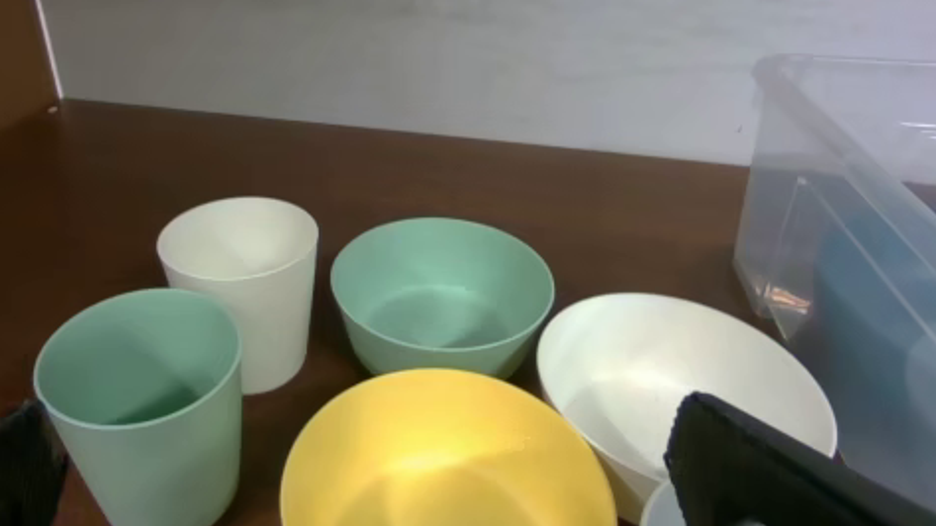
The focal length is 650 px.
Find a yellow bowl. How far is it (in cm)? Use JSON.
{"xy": [442, 471], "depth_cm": 28.7}
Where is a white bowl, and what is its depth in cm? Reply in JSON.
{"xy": [636, 349], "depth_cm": 34.1}
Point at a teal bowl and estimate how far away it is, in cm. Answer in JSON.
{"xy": [442, 285], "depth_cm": 40.9}
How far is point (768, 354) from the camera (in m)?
0.302
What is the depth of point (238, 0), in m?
0.630
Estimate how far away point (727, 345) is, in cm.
32.0
